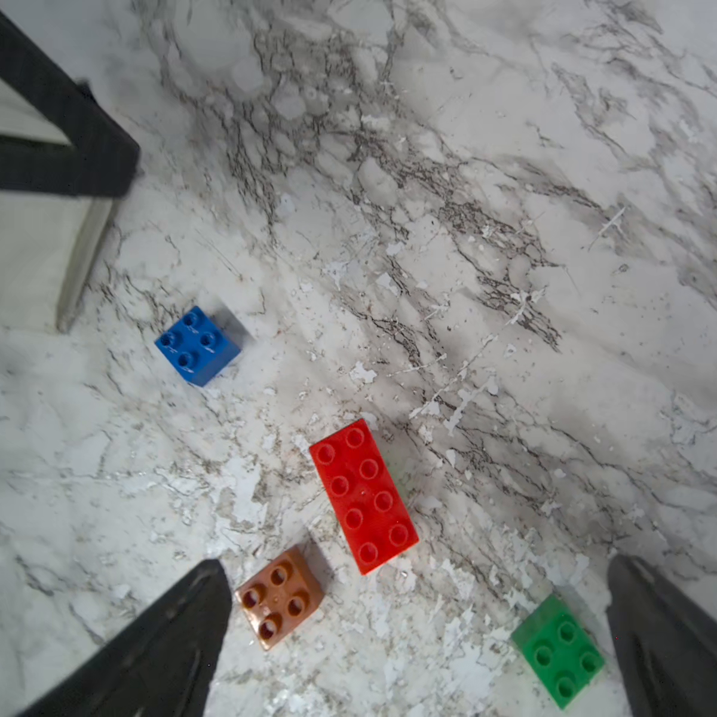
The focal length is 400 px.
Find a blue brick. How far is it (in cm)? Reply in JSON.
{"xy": [193, 345], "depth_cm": 23.3}
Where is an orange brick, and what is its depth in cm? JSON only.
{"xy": [281, 596], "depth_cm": 20.3}
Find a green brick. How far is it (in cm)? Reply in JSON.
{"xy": [556, 646], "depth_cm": 20.1}
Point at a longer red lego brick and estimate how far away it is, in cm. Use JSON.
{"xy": [373, 514], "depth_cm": 19.6}
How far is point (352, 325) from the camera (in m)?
0.259
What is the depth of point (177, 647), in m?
0.079
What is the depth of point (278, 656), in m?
0.213
